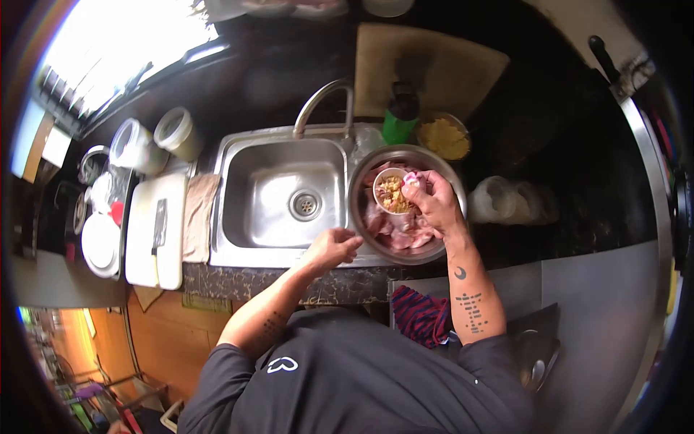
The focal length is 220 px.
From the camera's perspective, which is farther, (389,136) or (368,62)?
(389,136)

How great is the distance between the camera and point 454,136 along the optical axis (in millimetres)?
587

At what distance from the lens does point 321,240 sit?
413 mm

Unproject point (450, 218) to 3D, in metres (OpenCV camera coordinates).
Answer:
(0.155, -0.003, 0.315)

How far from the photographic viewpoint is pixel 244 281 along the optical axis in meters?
0.557

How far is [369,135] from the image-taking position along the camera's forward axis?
54.2cm

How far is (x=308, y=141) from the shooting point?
653 mm

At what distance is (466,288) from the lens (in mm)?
316

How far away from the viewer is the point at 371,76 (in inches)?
18.84

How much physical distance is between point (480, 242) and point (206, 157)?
913mm

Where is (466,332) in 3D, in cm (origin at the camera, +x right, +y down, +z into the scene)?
(20.6, 19.7, 31.5)

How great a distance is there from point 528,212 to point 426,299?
1.315 feet

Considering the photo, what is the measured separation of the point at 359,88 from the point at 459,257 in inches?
19.12

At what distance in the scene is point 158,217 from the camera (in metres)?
0.558

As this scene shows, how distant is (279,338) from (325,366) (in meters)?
0.147

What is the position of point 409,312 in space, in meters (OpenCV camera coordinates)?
(0.143, 0.219, 0.482)

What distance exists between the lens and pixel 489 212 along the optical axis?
19.17 inches

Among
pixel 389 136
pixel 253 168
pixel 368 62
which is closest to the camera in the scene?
pixel 368 62

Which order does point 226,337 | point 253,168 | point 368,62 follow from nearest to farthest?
point 226,337 → point 368,62 → point 253,168

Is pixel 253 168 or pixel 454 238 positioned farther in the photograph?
pixel 253 168

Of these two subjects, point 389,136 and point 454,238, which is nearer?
point 454,238

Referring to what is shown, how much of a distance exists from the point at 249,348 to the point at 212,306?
1.362 metres

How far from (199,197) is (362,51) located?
64.2 centimetres
